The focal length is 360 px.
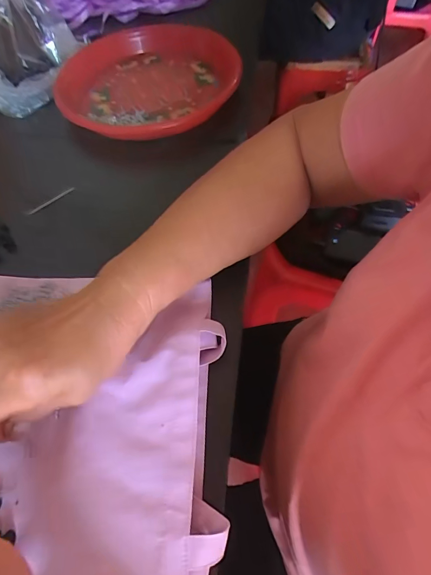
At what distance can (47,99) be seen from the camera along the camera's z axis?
483mm

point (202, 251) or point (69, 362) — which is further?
point (202, 251)

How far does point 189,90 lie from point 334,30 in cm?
70.5

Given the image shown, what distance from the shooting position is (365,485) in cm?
21.4

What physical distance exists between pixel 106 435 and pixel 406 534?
7.24 inches

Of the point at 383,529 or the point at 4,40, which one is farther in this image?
the point at 4,40

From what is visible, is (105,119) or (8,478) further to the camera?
(105,119)

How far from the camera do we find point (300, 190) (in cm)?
31.2

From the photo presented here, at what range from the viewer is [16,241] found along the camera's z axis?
1.241 feet

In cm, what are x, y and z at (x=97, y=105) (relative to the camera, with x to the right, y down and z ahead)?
(-15.5, -23.9, 47.4)

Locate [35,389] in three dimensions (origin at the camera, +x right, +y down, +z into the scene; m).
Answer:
(-0.104, 0.059, 0.209)

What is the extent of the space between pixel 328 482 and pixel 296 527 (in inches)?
2.85

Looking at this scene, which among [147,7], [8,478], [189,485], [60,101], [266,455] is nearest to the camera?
[189,485]

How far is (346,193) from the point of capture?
0.306 meters

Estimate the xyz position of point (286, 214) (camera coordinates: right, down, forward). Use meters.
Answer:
(0.062, -0.064, 0.313)

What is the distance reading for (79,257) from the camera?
411mm

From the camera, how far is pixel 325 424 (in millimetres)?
252

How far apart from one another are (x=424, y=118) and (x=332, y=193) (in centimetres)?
10.0

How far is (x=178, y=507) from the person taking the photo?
0.222 m

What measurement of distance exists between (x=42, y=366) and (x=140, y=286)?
0.081 metres

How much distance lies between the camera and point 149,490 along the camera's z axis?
0.747ft

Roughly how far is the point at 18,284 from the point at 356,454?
311 mm

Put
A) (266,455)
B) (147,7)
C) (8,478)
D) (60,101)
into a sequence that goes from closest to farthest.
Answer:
(8,478) < (266,455) < (60,101) < (147,7)
